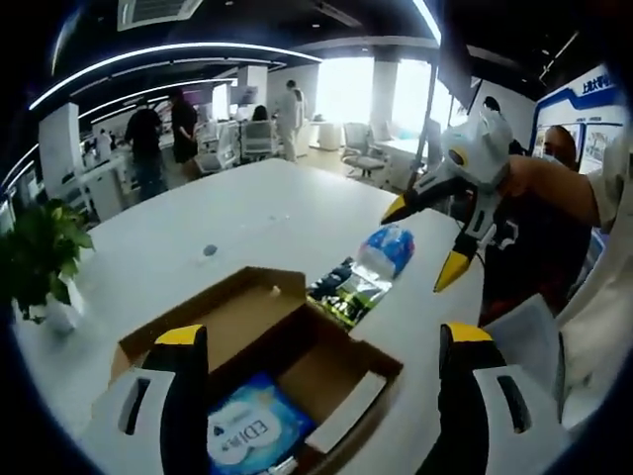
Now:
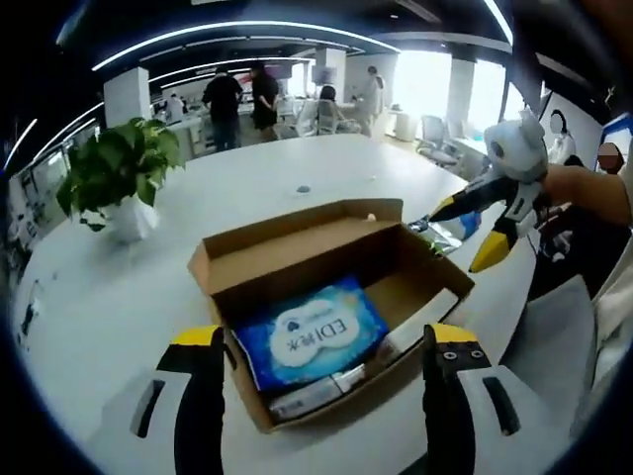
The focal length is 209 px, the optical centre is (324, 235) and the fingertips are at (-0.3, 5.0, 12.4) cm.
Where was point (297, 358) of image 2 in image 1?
[231, 457]
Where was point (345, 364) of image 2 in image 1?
[276, 460]
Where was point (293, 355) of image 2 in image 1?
[227, 455]
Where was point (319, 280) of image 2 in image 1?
[231, 382]
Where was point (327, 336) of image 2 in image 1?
[252, 438]
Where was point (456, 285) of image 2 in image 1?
[383, 364]
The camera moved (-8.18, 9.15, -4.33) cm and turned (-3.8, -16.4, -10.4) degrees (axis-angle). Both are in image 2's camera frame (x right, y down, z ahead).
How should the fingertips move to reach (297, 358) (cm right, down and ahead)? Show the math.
In image 1: (231, 457)
Lens distortion: too large to triangulate
Depth by eye ≈ 20.5 cm
Right of the camera ≈ -3.0 cm
Down from the camera ≈ 13.8 cm
Offset = (right, down, depth) - fingertips = (-3.0, 13.8, 20.5) - (-0.3, 5.0, 12.4) = (-2.7, 8.8, 8.1) cm
Between the fingers? no
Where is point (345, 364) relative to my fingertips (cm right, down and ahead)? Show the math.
In image 1: (276, 460)
Lens distortion: too large to triangulate
Depth by eye ≈ 20.2 cm
Right of the camera ≈ 2.4 cm
Down from the camera ≈ 14.5 cm
Offset = (right, down, depth) - fingertips = (2.4, 14.5, 20.2) - (-0.3, 5.0, 12.4) = (2.7, 9.5, 7.8) cm
Between the fingers? no
